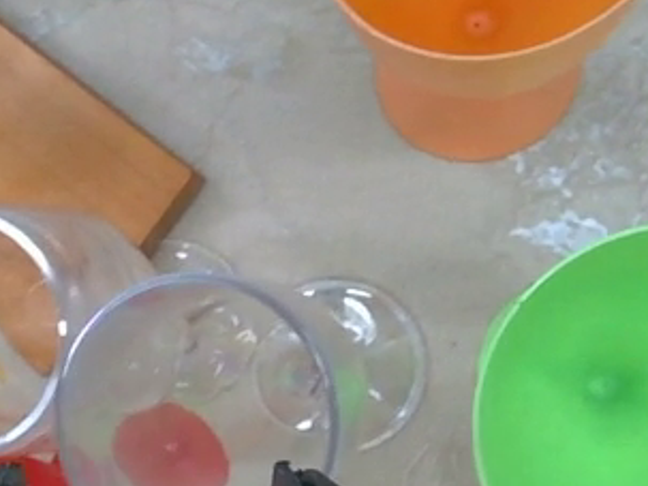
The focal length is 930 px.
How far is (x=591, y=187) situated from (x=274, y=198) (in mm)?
117

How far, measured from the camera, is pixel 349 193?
37.5cm

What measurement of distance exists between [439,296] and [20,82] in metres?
0.189

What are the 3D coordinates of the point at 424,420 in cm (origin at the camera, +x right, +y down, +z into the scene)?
(3.7, 6.8, 36.3)

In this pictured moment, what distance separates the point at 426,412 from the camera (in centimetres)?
36.3

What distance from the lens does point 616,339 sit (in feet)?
0.956

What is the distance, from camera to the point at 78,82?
1.219ft

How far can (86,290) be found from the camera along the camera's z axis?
8.60 inches

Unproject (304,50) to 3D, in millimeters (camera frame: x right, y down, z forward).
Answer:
(-10, -77, 381)

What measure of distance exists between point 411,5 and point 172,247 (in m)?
0.145

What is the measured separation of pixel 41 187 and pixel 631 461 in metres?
0.237

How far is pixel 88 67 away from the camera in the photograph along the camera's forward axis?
393 mm

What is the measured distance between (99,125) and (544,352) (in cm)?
19.5

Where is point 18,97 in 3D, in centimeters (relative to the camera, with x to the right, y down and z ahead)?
(-12.7, -6.0, 37.3)

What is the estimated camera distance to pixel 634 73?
0.364 metres

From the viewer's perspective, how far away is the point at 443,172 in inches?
14.57

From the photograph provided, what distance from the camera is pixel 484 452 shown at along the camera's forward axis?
206 millimetres
